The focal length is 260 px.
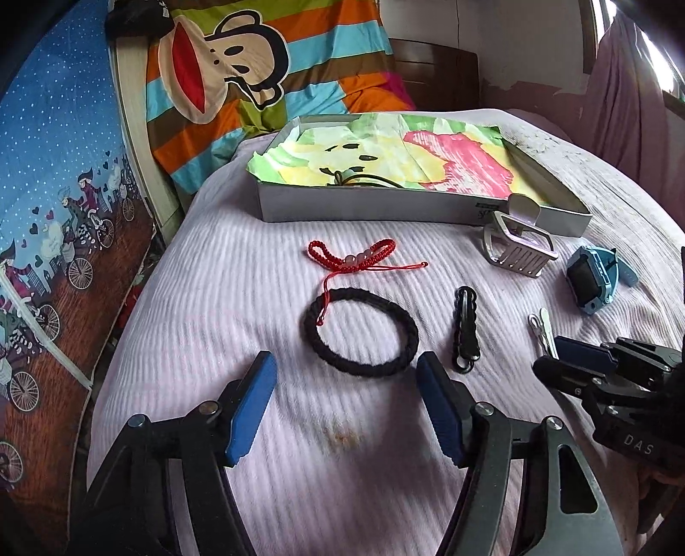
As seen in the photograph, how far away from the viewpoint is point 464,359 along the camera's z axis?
0.388 feet

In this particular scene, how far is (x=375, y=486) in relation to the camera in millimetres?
77

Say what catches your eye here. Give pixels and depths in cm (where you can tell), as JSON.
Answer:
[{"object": "black braided bracelet", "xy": [362, 331]}, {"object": "red cord bracelet", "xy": [352, 260]}, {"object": "black clip", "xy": [466, 327], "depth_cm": 12.9}, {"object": "grey box", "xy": [385, 208], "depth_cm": 18.6}]

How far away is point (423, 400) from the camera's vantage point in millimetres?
103

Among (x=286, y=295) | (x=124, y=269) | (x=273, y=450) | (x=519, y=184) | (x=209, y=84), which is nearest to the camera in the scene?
(x=273, y=450)

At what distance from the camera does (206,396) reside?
3.62 inches

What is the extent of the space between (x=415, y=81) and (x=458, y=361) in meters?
1.697

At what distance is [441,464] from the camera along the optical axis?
0.270 feet

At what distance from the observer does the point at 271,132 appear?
96.9 centimetres

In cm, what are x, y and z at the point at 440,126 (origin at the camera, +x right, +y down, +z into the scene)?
(15.0, -25.2, 33.4)

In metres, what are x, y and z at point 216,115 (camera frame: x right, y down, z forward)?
(-0.540, -0.735, 0.840)

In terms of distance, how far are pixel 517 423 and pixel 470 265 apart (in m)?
0.121

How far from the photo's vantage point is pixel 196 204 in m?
0.324

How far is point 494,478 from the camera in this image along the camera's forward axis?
0.043 metres

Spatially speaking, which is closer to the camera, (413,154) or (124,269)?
(413,154)

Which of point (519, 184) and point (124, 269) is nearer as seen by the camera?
point (519, 184)

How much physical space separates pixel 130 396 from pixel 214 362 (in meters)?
0.051

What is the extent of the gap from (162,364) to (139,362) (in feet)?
0.058
